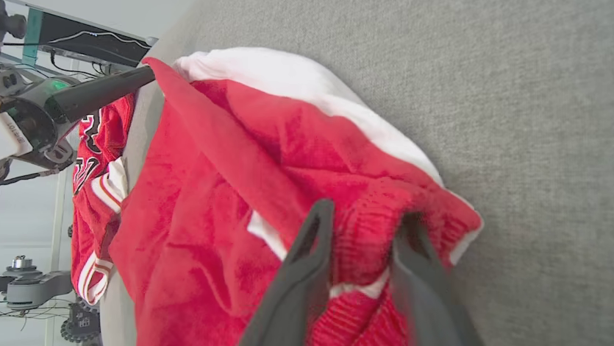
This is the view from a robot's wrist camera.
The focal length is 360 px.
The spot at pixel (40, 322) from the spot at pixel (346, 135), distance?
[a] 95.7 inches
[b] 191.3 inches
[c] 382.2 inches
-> [a] 95.7 inches
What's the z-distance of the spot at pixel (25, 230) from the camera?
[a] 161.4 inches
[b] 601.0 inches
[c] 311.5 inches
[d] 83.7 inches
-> [d] 83.7 inches
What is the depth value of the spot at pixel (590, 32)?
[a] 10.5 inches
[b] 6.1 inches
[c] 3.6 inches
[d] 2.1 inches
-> [c] 3.6 inches
